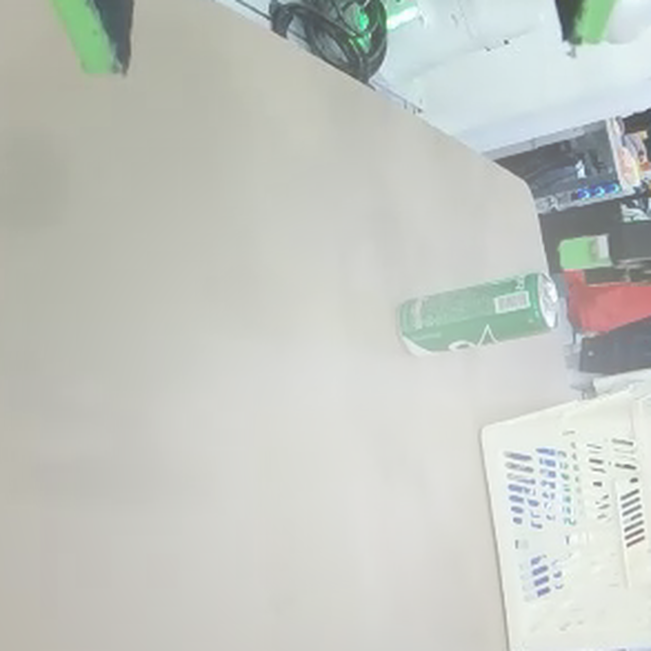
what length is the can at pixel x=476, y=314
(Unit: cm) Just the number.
13.7
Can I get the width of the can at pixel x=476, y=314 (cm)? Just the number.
5.2
